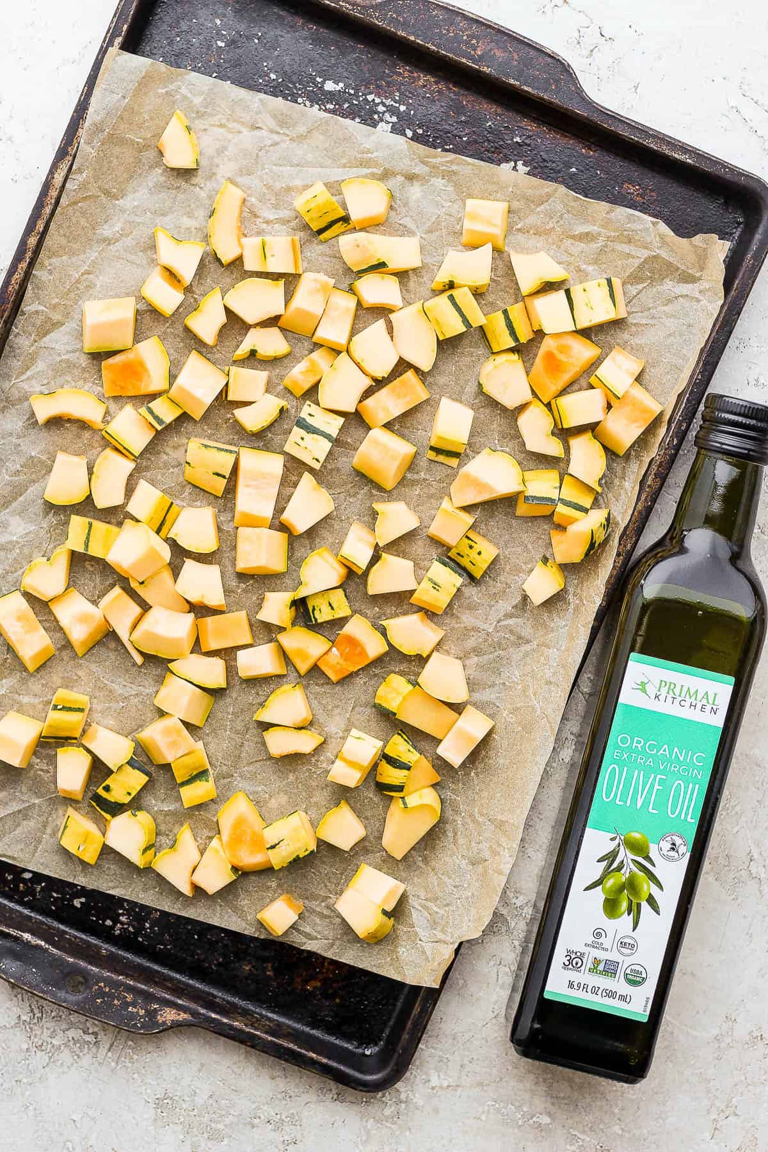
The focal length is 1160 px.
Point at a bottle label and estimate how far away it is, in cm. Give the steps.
Position in the image: (637, 835)
Edge pixels: (596, 1008), (681, 666)
Size in pixels = √((681 − 596)² + (1008 − 666)²) = 352 px
Real size ≈ 14.4 cm
Depth = focal length × real size ÷ size in pixels = 1160 × 14.4 ÷ 352 = 47.5 cm
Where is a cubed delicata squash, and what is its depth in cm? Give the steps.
Position in the image: (227, 224)
Edge pixels: (224, 266), (229, 180)
Size in pixels = √((229 − 224)² + (266 − 180)²) = 86 px
Real size ≈ 3.6 cm
Depth = focal length × real size ÷ size in pixels = 1160 × 3.6 ÷ 86 = 48.6 cm
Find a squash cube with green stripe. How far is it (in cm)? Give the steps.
Position in the image: (120, 788)
Edge pixels: (97, 811), (143, 765)
Size in pixels = √((143 − 97)² + (811 − 765)²) = 65 px
Real size ≈ 2.7 cm
Depth = focal length × real size ÷ size in pixels = 1160 × 2.7 ÷ 65 = 48.2 cm
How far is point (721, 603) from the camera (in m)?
0.465
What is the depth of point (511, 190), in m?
0.481
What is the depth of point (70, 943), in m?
0.501
